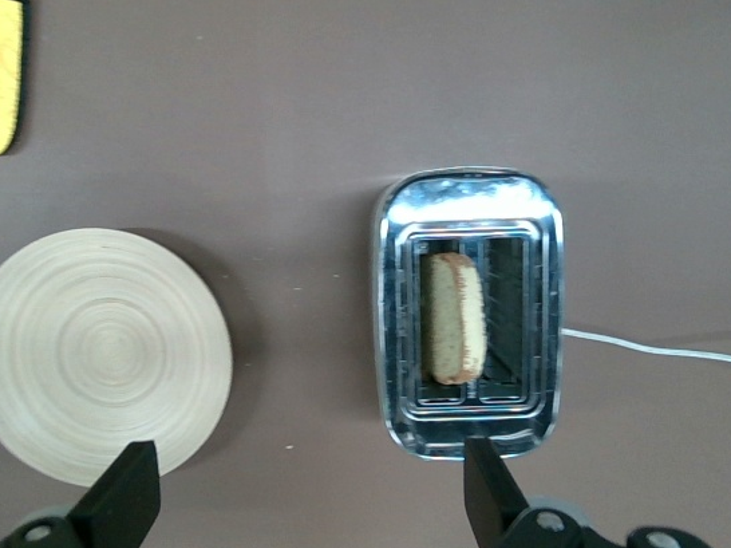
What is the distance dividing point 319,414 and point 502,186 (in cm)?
36.2

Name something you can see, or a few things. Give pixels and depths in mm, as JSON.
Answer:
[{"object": "toaster", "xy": [536, 338], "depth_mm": 445}, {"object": "toast", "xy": [454, 319], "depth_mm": 404}, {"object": "plate", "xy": [101, 355], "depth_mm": 604}]

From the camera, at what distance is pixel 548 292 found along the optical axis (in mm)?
436

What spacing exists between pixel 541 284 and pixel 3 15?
640 millimetres

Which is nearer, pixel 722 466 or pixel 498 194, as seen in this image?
pixel 498 194

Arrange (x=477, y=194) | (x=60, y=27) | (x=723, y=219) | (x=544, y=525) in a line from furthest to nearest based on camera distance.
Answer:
(x=723, y=219) > (x=60, y=27) > (x=477, y=194) > (x=544, y=525)

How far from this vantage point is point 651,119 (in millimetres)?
598

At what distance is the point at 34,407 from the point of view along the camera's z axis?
595 millimetres

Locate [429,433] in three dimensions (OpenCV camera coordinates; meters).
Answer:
(0.054, 0.136, 0.448)

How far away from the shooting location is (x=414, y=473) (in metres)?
0.645

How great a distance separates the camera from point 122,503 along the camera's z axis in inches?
4.91

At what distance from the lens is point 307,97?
0.585 meters

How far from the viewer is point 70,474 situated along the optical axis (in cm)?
60.1

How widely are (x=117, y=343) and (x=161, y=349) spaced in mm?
54

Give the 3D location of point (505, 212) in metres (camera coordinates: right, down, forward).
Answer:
(0.113, -0.050, 0.423)

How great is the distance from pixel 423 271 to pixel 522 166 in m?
0.230

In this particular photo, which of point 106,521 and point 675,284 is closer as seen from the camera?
point 106,521

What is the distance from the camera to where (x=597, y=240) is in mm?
614
